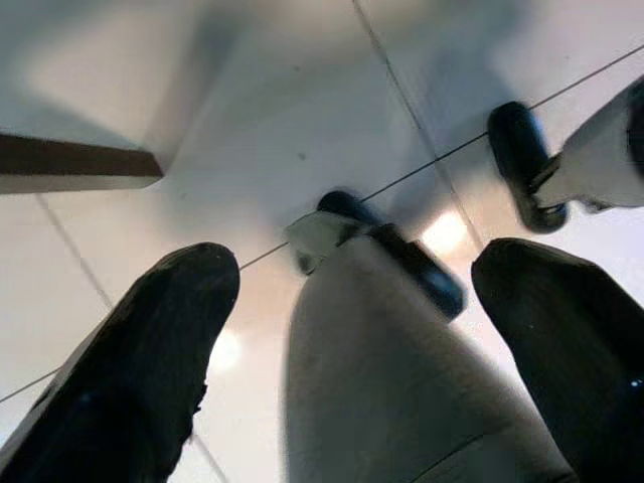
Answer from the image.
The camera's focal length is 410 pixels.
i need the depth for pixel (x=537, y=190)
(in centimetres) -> 54.2 cm
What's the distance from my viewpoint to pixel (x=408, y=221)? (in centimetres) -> 59.7 cm
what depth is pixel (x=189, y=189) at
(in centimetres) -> 58.6 cm
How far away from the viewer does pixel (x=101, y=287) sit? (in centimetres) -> 61.7 cm
